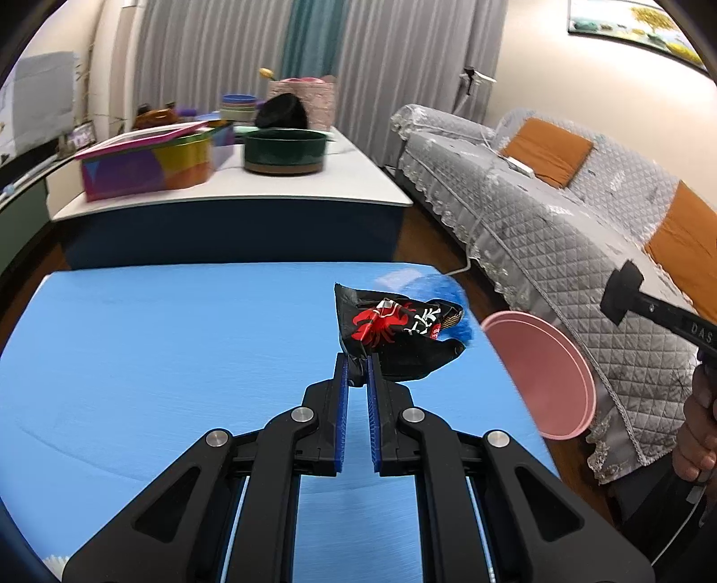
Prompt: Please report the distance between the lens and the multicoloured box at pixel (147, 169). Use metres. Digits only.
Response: 0.267

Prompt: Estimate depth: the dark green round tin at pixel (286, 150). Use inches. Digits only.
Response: 13.8

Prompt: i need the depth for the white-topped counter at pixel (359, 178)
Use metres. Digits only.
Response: 0.418

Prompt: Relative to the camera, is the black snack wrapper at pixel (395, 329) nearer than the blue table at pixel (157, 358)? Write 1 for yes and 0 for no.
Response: 1

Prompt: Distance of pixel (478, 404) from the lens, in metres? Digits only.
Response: 0.248

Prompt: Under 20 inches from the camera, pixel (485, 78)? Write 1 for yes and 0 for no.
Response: 0

